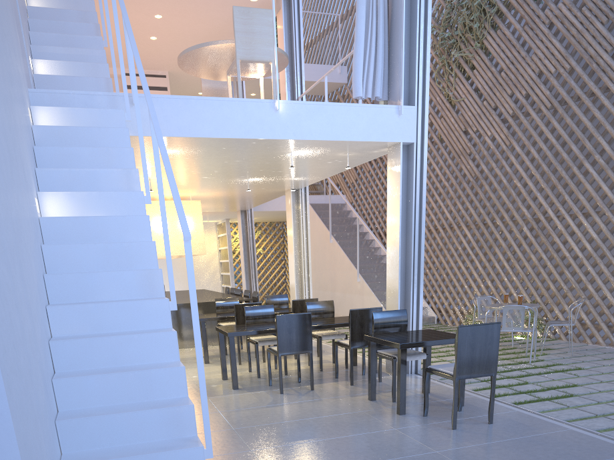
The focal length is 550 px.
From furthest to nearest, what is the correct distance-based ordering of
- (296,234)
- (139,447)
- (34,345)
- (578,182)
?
1. (296,234)
2. (578,182)
3. (139,447)
4. (34,345)

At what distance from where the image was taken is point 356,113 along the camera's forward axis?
318 cm

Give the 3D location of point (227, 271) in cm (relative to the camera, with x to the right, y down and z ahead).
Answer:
(-111, 55, 809)

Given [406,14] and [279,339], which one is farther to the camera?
[406,14]

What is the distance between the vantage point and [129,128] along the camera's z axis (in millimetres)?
2801

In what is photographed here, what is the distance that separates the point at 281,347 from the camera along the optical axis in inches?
112

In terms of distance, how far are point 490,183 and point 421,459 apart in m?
3.84

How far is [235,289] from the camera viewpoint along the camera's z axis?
237 inches

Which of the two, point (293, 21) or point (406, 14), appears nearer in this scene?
point (406, 14)

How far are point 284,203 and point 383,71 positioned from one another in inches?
151

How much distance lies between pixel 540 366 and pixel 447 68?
3194 millimetres

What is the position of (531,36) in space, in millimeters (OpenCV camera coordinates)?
(1650, -1307, 4921)

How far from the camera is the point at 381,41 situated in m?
3.33

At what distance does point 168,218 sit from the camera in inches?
190

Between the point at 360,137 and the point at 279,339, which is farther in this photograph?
the point at 360,137

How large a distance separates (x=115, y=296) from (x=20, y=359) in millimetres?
806

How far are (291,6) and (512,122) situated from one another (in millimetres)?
1905

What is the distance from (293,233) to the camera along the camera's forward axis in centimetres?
499

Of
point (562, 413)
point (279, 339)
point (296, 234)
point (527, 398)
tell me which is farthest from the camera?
point (296, 234)

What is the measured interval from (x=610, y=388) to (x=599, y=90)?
2.34 metres

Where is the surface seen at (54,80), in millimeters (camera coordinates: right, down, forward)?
(-1238, -674, 3179)

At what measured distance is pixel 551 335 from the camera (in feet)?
14.5

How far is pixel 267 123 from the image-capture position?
3.02 metres
